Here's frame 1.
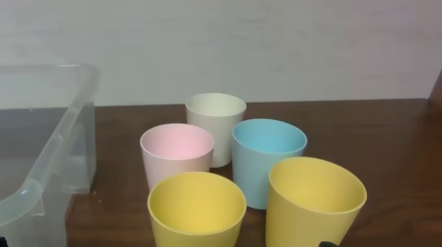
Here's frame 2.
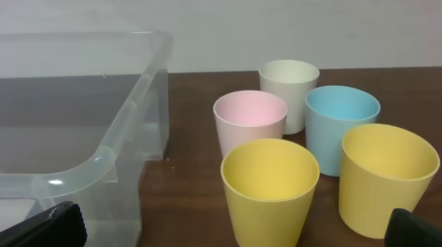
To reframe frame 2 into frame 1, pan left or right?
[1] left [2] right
2
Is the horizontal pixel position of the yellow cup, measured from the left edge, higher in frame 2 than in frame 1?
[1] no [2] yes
2
